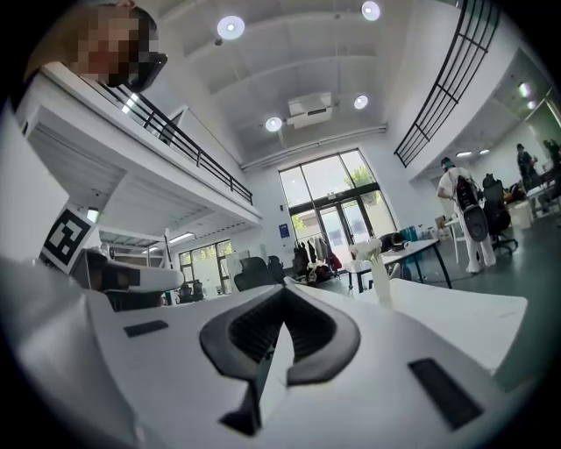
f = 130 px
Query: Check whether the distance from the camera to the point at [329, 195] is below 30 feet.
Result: yes
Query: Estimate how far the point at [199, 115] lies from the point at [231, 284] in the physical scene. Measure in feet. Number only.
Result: 17.1
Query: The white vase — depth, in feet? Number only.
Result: 1.6
